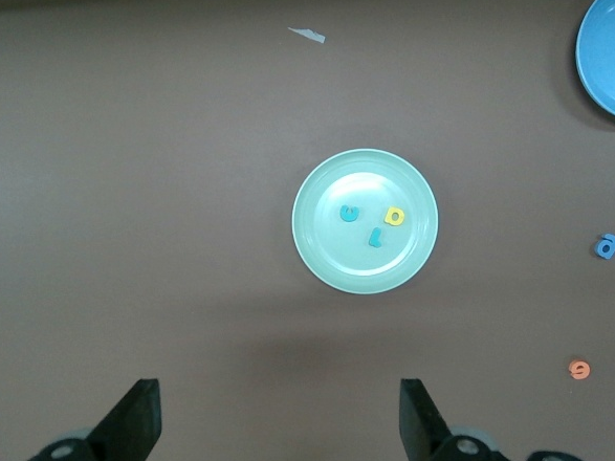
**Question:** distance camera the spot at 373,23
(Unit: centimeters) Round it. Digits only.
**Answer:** 56

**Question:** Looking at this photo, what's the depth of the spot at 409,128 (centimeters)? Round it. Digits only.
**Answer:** 57

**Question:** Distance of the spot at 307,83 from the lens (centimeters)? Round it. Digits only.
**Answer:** 57

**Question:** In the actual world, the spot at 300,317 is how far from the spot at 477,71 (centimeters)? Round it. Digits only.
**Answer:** 43

